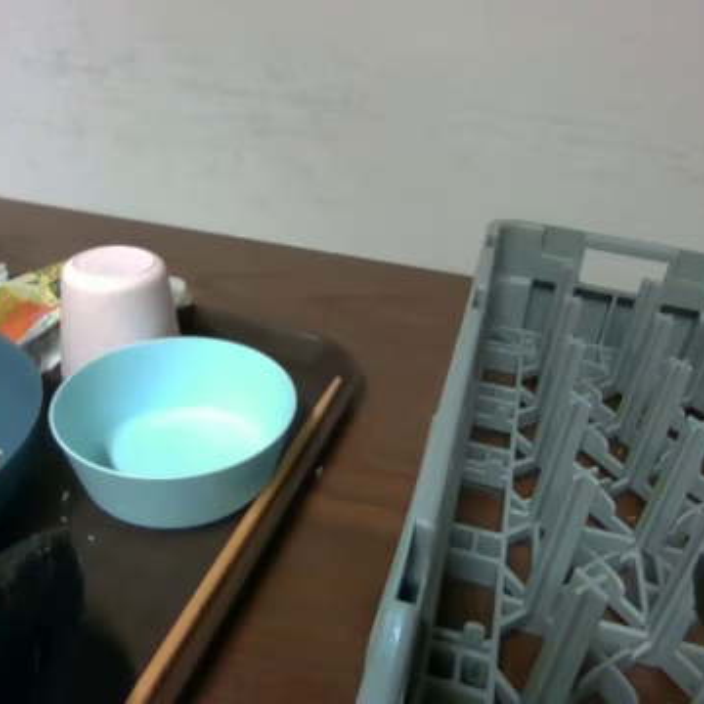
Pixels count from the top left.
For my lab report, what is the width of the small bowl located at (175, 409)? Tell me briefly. The width of the small bowl located at (175, 409) is 11.0 centimeters.
